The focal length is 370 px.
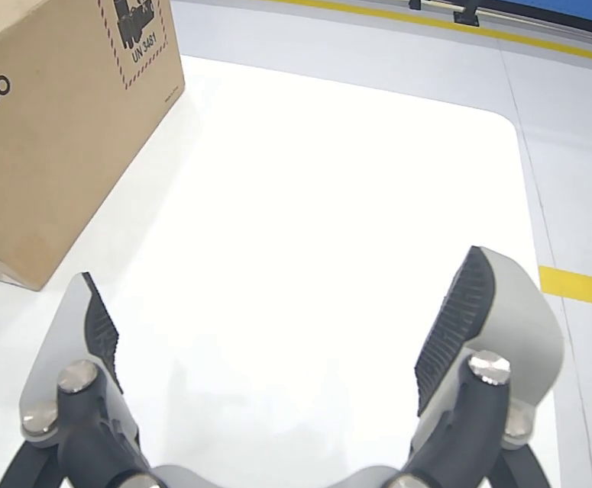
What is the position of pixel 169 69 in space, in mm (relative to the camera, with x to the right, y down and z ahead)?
(-139, -183, 393)

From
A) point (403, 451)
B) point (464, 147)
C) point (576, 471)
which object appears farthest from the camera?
point (576, 471)

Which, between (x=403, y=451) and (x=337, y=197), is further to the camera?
(x=337, y=197)

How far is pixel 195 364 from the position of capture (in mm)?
272

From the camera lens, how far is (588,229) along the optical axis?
1.21 m

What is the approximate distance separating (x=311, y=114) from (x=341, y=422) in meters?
0.32

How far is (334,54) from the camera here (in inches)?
67.35

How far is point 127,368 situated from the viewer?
0.876 ft

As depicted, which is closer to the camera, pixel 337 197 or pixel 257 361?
pixel 257 361

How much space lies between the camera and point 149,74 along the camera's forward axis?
361 mm

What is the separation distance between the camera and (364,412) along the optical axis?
26.1cm

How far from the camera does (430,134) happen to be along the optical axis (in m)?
0.42

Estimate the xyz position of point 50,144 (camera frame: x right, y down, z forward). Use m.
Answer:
(-0.182, -0.070, 0.264)

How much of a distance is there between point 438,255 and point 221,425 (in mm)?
227

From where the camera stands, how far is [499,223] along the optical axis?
14.21 inches

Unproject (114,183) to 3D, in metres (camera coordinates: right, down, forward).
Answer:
(-0.178, -0.053, 0.353)

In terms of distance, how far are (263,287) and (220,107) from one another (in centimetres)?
23.6

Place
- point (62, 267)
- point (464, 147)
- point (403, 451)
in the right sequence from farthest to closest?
point (464, 147) > point (62, 267) > point (403, 451)

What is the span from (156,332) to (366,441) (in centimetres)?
17.1

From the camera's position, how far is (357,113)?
1.435 feet

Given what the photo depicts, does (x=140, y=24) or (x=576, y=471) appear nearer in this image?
(x=140, y=24)

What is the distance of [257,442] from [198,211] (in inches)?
7.85

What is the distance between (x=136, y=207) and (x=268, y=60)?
1.51 meters
